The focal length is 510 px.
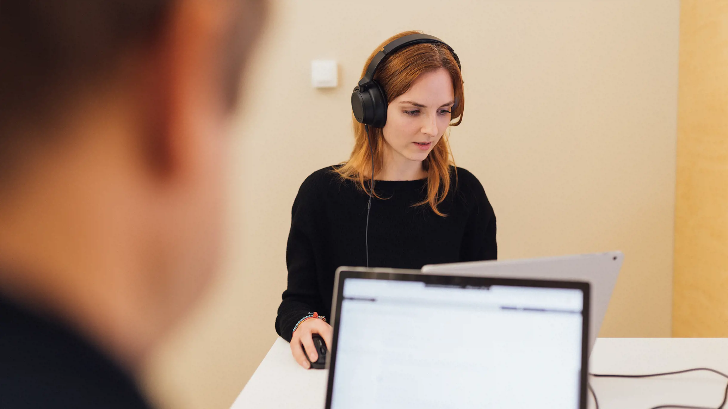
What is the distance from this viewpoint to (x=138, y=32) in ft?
5.05

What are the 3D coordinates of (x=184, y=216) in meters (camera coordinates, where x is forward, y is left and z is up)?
(1.62, 0.57, -0.04)

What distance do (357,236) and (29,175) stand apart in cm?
110

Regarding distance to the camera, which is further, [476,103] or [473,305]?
[476,103]

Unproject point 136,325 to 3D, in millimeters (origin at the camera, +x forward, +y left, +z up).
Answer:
(1656, 742, -396)

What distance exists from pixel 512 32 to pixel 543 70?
0.15m

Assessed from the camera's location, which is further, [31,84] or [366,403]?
[31,84]

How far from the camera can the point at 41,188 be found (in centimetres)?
159

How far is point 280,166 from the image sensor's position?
62.9 inches

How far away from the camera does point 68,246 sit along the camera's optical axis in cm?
162

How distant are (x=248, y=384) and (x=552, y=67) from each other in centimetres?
126

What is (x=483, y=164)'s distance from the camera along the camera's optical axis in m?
1.58

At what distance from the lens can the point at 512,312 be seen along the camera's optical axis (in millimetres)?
526

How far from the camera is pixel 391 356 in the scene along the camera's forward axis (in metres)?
0.54

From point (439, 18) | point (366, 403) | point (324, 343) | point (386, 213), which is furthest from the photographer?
point (439, 18)

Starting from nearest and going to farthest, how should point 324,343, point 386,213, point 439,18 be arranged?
1. point 324,343
2. point 386,213
3. point 439,18

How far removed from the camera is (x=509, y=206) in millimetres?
1592

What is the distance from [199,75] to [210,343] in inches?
34.4

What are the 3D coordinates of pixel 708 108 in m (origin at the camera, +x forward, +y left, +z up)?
(1.39, -0.95, 0.26)

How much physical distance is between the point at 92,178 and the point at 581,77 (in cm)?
155

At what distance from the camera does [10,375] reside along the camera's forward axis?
5.31 feet

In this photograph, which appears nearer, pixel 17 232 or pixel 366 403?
pixel 366 403

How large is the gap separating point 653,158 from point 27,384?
82.3 inches
